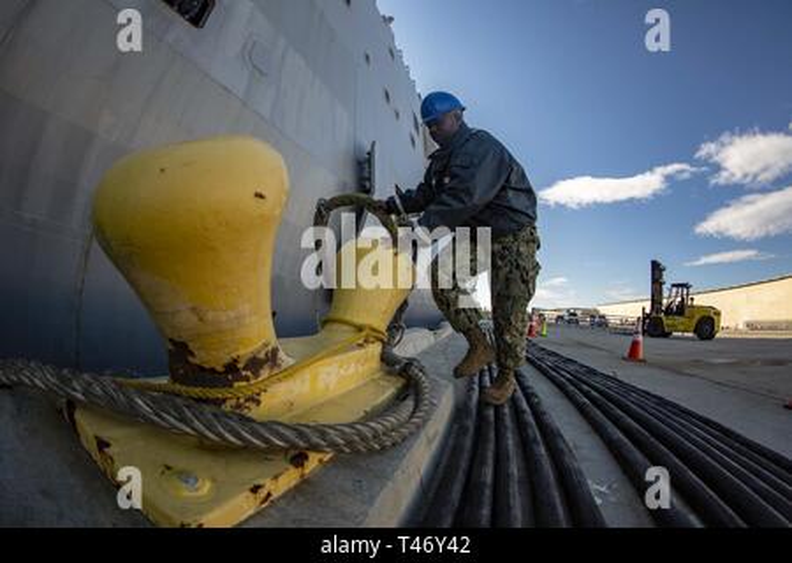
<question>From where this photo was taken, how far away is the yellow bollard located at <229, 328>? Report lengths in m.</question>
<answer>The yellow bollard located at <229, 328> appears at a camera distance of 1.40 m.</answer>
